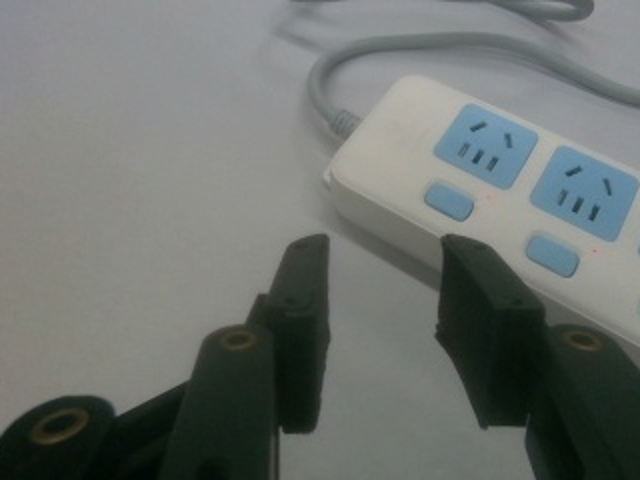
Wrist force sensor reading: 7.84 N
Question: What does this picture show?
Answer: A dark two-fingered gripper is held open near a white power strip with blue sockets on a pale surface.

Question: Which would the camera see as farther away: the spot at (x=31, y=245) or the power strip at (x=565, y=201)? Format: JSON
Answer: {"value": "spot at (x=31, y=245)"}

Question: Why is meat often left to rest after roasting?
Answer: Resting helps the meat keep more of its juices when it is cut.

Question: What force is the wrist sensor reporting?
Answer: The wrist sensor is reporting 7.84 N.

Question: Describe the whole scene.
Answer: A white power strip with blue socket panels and blue buttons lies on a plain, light grey surface, running off the right side of the view. Its grey cable curves away behind it. The dark jaws of a gripper reach in from the bottom and are open with nothing between them.

